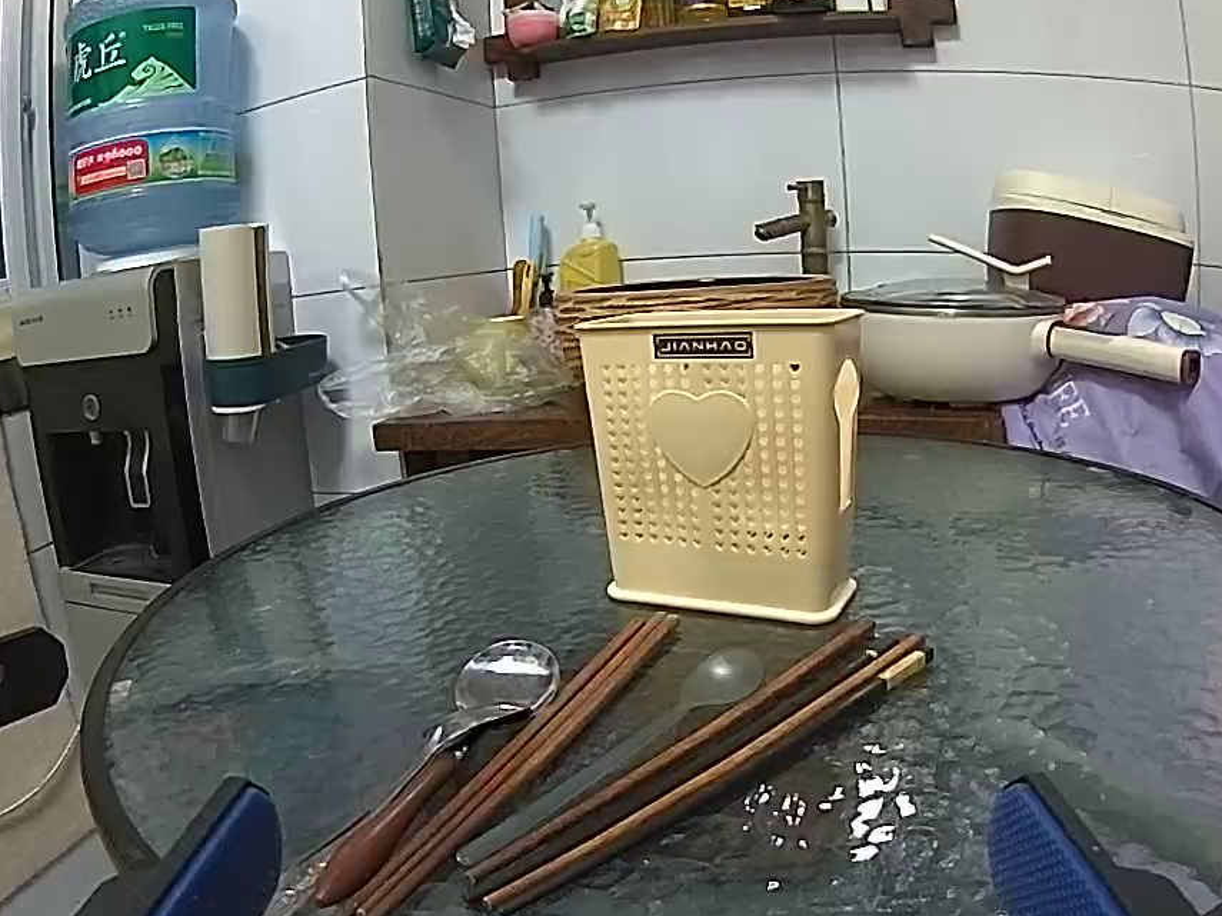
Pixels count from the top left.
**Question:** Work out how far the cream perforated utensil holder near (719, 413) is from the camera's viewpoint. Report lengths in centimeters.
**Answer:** 43.5 centimeters

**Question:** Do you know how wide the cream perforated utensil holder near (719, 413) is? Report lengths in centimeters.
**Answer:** 13.6 centimeters

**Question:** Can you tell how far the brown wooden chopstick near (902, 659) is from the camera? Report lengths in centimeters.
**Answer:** 39.4 centimeters

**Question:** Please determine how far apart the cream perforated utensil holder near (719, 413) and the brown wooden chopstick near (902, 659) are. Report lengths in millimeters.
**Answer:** 150 millimeters

